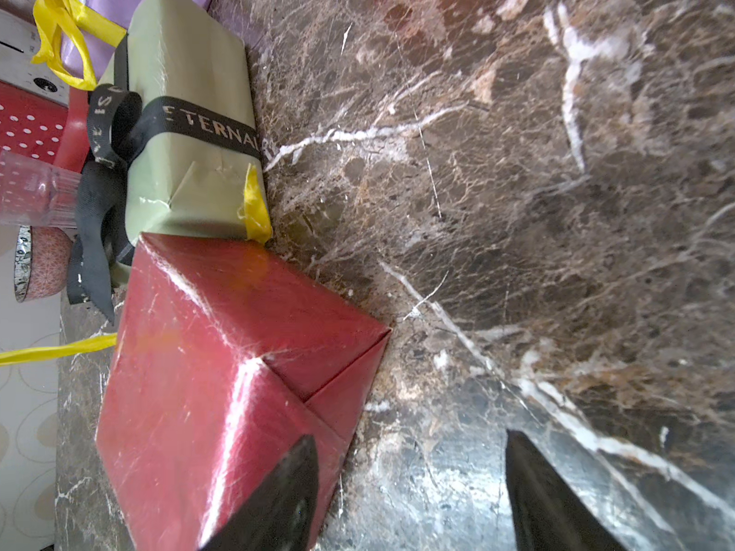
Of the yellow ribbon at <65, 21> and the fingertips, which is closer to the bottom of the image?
the fingertips
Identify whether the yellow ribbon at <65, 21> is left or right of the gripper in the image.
left
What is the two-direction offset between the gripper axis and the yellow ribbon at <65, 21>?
29.9 cm to the left, 15.0 cm up
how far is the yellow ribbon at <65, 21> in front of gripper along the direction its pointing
26.1 cm
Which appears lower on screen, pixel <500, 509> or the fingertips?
pixel <500, 509>
